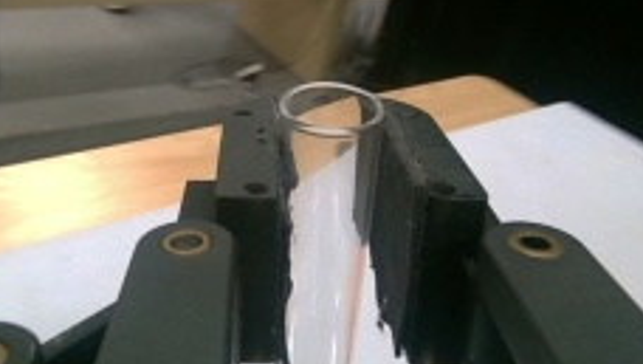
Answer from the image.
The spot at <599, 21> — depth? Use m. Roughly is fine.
1.27
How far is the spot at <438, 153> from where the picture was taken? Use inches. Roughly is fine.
4
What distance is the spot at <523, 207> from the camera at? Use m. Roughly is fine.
0.47
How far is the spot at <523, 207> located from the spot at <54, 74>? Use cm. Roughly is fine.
164
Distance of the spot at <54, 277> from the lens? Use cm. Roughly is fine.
31
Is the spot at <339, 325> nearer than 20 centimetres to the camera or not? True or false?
True
